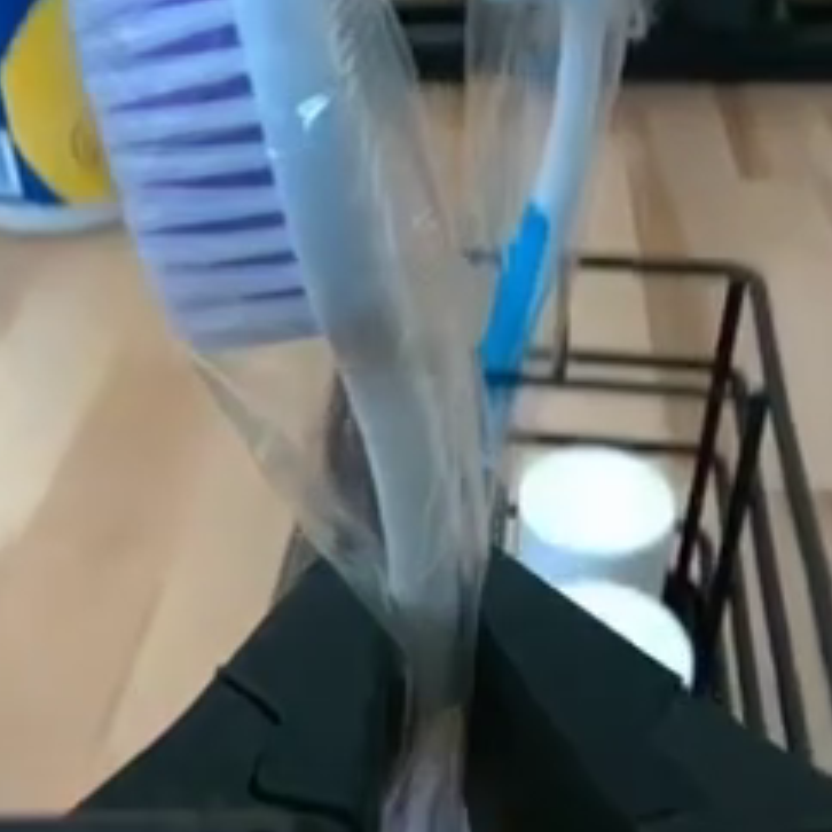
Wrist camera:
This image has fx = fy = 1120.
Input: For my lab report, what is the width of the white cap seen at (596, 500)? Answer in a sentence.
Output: Edge to edge, the white cap seen at (596, 500) spans 24 mm.
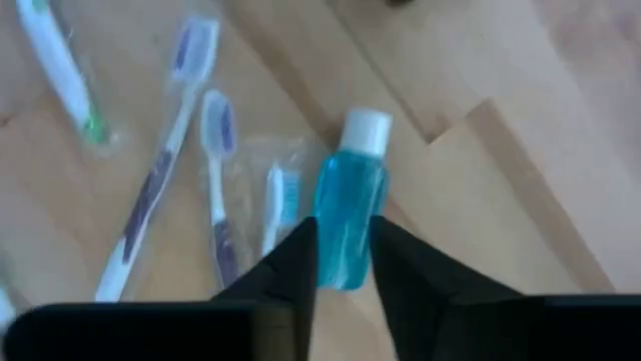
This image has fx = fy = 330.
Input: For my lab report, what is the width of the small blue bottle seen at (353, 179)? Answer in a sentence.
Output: Edge to edge, the small blue bottle seen at (353, 179) spans 32 mm.
